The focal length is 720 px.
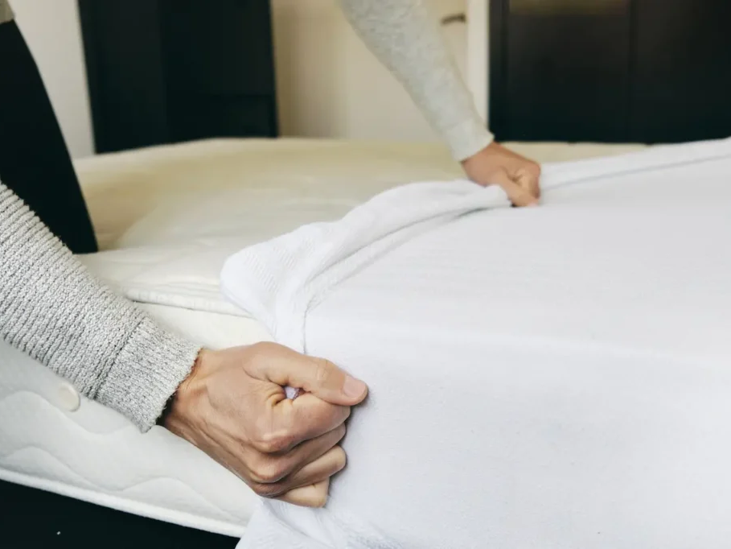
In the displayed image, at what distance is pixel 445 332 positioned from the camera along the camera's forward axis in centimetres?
47

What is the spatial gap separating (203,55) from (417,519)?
2.69m

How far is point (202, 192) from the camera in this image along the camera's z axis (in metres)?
1.09

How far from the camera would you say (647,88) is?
8.89 ft

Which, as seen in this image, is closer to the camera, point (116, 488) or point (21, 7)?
point (116, 488)

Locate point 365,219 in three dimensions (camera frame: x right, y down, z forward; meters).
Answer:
(0.00, -0.05, 0.61)

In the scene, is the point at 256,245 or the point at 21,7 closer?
the point at 256,245

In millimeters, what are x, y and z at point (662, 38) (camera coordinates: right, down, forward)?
(1104, -878, 2658)

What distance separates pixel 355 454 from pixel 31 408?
13.8 inches

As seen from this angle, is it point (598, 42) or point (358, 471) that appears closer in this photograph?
point (358, 471)

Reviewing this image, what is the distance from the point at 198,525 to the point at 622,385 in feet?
1.28

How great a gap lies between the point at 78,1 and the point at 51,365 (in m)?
2.41

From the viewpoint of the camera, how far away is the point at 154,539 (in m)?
0.66

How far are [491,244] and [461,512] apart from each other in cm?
23

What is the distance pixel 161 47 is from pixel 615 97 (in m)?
1.71

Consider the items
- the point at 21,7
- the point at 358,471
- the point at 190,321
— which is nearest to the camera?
the point at 358,471

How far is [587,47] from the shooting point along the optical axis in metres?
2.76

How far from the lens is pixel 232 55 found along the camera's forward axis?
2.95m

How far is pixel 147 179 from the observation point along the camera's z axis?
124 cm

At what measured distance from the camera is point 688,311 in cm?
45

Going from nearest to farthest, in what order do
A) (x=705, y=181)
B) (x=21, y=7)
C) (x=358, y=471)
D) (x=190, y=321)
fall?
1. (x=358, y=471)
2. (x=190, y=321)
3. (x=705, y=181)
4. (x=21, y=7)

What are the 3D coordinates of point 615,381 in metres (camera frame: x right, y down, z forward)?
(0.15, 0.06, 0.43)

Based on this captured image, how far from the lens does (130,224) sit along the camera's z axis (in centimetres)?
94
